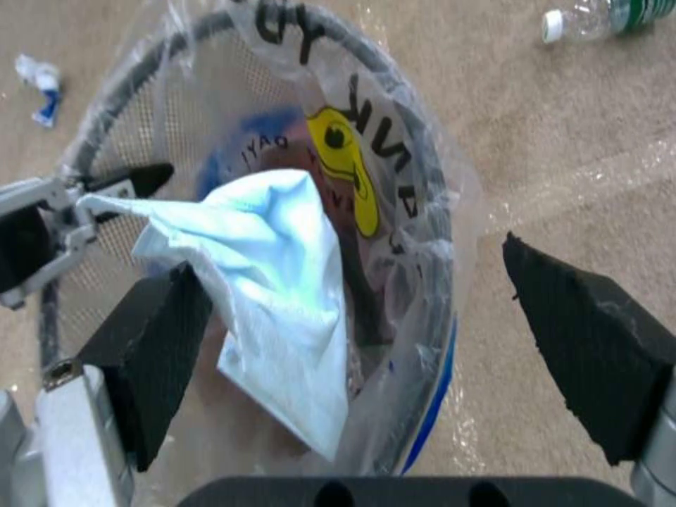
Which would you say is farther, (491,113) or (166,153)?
(491,113)

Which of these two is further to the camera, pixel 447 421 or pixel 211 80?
pixel 447 421

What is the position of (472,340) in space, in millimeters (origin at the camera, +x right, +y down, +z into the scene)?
(177, 86, 449)

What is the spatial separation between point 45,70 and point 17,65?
3.91 inches

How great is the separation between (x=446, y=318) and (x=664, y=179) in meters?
0.459

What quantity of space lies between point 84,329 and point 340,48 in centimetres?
23.0

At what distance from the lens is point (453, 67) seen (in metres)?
0.567

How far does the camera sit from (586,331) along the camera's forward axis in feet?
0.279

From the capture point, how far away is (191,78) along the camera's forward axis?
257 mm

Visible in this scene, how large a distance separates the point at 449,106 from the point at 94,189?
490mm

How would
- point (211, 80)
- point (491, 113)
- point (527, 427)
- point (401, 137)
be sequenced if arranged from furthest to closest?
point (491, 113) → point (527, 427) → point (211, 80) → point (401, 137)

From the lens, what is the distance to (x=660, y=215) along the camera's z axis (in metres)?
0.427

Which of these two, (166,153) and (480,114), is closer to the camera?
(166,153)

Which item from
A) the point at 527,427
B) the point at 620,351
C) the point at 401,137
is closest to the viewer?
the point at 620,351

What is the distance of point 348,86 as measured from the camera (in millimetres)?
217

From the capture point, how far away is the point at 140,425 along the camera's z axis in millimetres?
76

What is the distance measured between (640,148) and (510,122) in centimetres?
16.1

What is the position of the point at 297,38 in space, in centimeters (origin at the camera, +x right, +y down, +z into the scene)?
(-2.7, -10.7, 22.6)

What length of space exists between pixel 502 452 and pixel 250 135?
390 mm

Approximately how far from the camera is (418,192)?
194 millimetres

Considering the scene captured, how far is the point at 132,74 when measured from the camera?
0.788ft

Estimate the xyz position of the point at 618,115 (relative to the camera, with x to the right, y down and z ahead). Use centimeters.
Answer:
(39.0, -14.4, 47.2)

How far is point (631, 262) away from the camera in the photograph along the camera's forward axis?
422 millimetres
